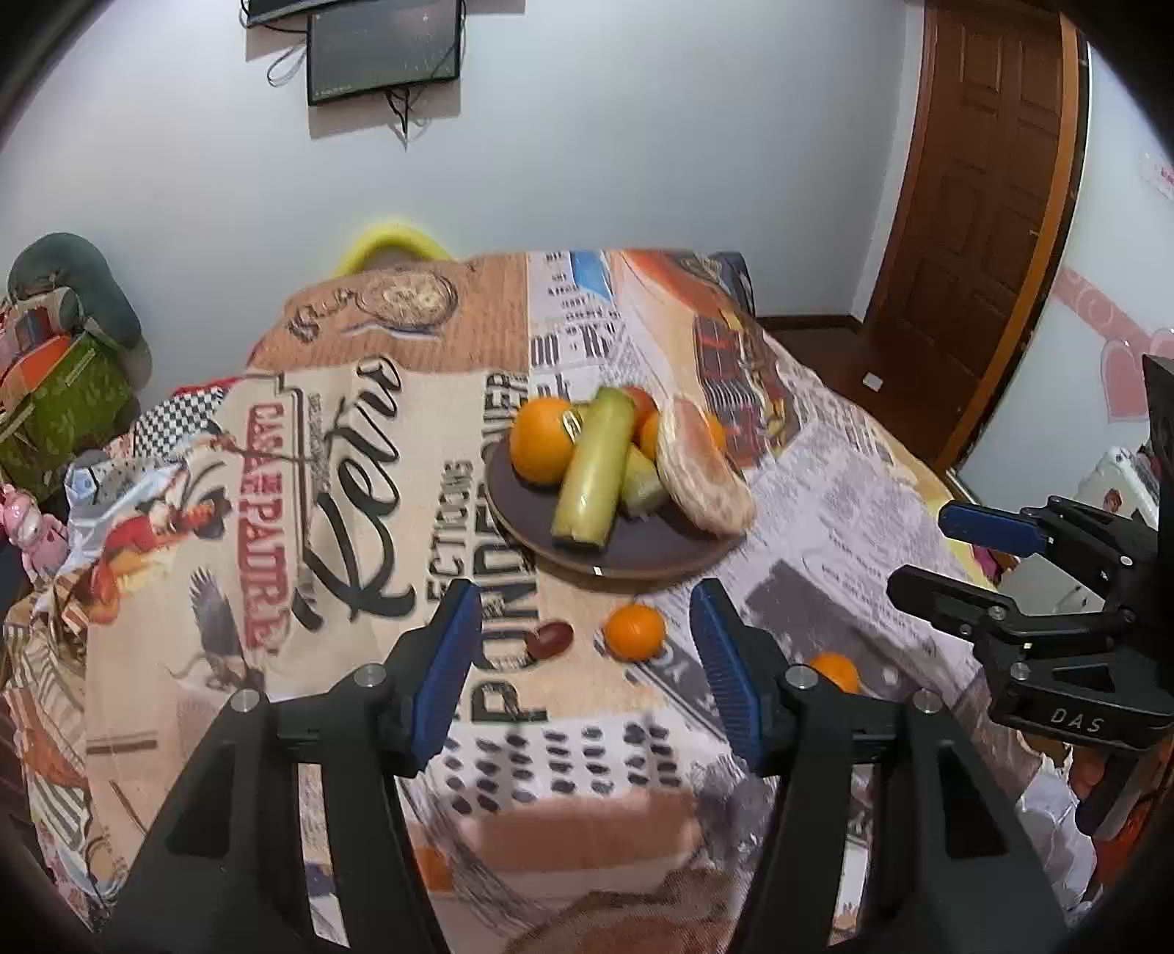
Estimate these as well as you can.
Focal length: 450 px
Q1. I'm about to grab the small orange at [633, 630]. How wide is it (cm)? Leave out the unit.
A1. 3.4

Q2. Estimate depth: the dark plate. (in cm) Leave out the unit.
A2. 29.0

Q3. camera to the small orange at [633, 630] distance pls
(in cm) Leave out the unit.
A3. 23.1

